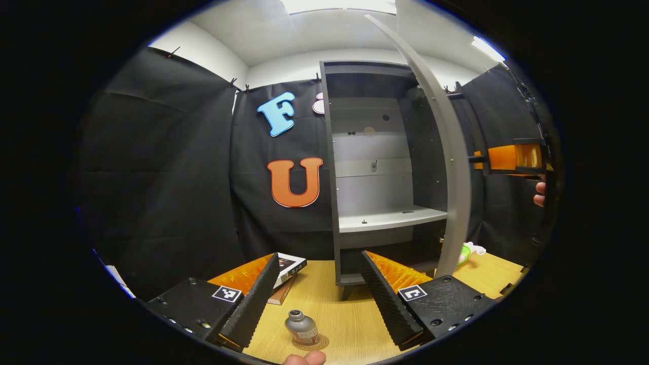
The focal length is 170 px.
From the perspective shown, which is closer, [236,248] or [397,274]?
[397,274]

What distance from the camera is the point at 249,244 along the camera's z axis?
86.3 centimetres

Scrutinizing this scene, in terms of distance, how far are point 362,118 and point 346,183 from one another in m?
0.348

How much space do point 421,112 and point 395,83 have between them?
0.172 m

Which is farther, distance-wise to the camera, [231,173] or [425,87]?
[231,173]

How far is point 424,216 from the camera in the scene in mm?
413

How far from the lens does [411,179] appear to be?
647 mm

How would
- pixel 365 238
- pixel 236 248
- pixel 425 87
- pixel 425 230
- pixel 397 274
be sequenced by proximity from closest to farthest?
pixel 397 274 < pixel 425 87 < pixel 425 230 < pixel 365 238 < pixel 236 248

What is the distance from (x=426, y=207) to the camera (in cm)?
52.9

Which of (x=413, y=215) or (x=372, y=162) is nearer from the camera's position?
(x=413, y=215)

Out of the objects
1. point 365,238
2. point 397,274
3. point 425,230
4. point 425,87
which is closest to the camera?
point 397,274

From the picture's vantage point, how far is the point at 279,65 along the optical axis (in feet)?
4.178

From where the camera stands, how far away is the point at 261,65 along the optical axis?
4.378ft

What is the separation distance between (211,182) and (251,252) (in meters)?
0.540

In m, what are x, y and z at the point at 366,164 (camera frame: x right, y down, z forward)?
(0.186, -0.089, 0.666)

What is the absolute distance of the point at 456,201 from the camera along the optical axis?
1.127 ft

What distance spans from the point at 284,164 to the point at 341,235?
0.620 metres

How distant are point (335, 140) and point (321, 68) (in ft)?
1.161

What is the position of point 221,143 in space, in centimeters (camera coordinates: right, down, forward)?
(-58.7, -26.0, 79.0)

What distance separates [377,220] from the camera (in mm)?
441

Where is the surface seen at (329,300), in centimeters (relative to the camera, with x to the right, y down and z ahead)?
(2.5, 46.9, 42.7)

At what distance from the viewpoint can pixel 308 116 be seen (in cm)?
93.5

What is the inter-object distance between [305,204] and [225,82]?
108.2 cm
